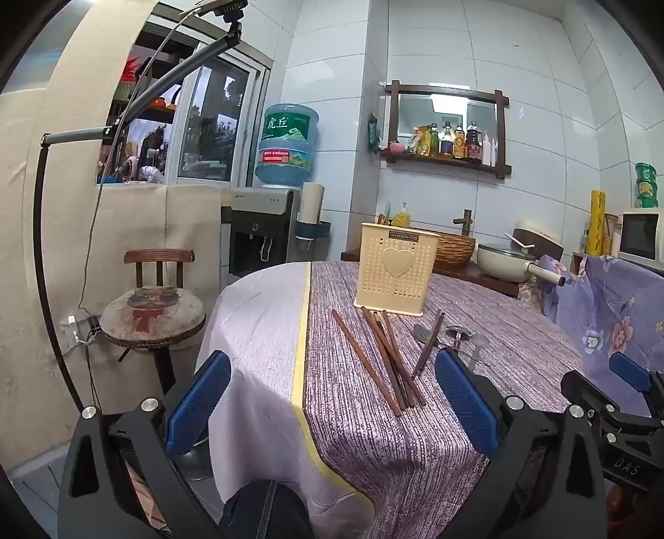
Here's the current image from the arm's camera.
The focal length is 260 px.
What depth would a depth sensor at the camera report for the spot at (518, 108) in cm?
95 cm
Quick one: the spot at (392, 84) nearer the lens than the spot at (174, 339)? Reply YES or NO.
NO
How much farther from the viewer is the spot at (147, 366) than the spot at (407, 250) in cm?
35 cm
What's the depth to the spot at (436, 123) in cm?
118 cm
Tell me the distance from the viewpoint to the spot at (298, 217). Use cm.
101 cm
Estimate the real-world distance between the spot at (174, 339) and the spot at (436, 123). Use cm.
158 cm
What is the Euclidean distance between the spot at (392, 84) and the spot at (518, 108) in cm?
81 cm
